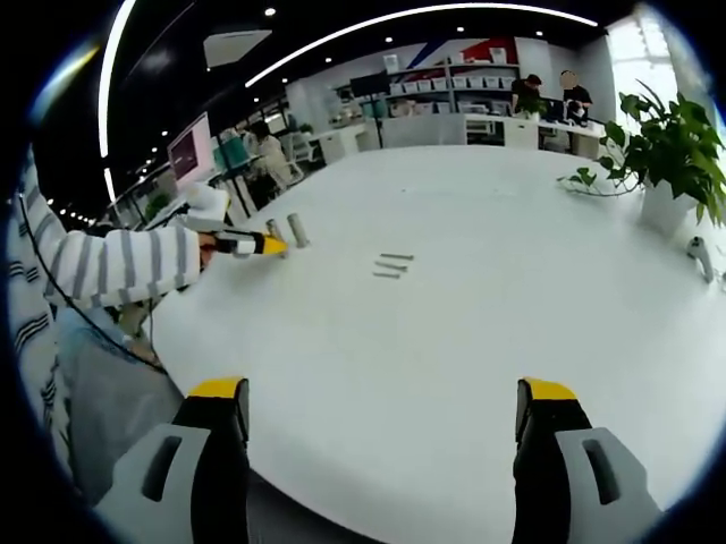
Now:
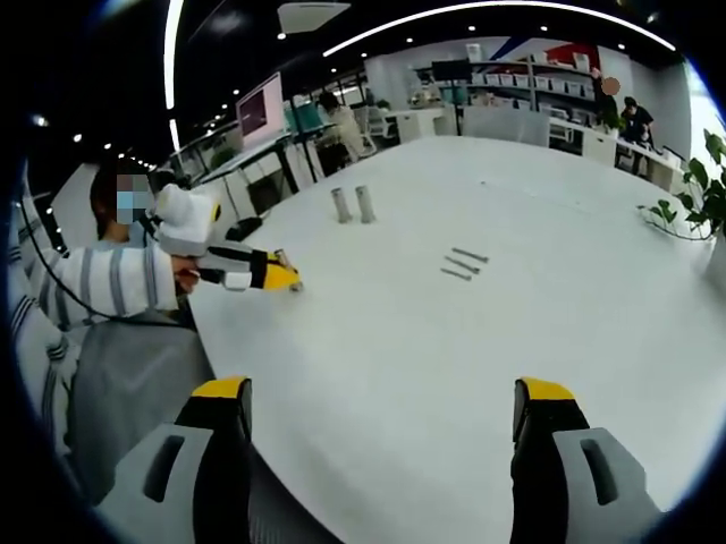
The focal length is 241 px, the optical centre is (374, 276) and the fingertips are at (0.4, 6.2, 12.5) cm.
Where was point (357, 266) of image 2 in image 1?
[298, 288]
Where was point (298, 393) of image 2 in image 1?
[268, 414]
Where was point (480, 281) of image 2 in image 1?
[408, 279]
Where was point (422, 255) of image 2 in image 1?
[354, 267]
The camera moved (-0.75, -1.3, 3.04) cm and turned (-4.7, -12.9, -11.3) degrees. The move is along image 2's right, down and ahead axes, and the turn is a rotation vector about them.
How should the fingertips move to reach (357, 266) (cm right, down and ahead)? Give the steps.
Same point in image 1: (298, 288)
Lens distortion: small
Corrected for the turn = (298, 288) rotated by (4.7, 12.9, 11.3) degrees = (355, 259)
Shift in y = 259 − 266 = -7 px, too small to triangulate
Depth ≈ 32.6 cm
Right of the camera = (x − centre x) × depth / focal length = (357 − 374) × 32.6 / 241 = -2.3 cm
Down from the camera = (y − centre y) × depth / focal length = (266 − 276) × 32.6 / 241 = -1.4 cm
Offset = (right, down, depth) − fingertips = (-2.3, -1.4, 32.6) − (0.4, 6.2, 12.5) = (-2.7, -7.6, 20.1) cm
Between the fingers? no
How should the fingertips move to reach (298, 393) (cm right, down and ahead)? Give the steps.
Same point in image 1: (268, 414)
Lens distortion: too large to triangulate
Depth ≈ 19.8 cm
Right of the camera ≈ -7.1 cm
Down from the camera ≈ 11.0 cm
Offset = (right, down, depth) − fingertips = (-7.1, 11.0, 19.8) − (0.4, 6.2, 12.5) = (-7.5, 4.8, 7.3) cm
Between the fingers? no
